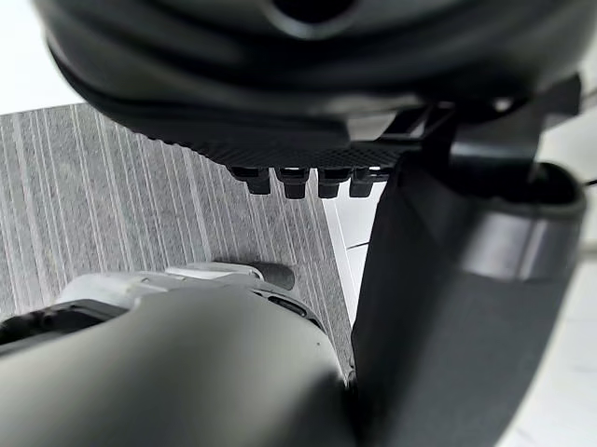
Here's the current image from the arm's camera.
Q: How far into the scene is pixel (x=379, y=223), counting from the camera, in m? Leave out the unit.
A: 0.06
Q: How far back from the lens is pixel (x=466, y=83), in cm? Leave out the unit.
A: 4
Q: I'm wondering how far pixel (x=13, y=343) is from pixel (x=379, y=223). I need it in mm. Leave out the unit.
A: 144
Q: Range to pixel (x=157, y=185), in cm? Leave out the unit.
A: 60
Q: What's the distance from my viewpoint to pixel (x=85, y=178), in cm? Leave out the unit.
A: 57
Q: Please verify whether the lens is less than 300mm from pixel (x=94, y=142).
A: No.
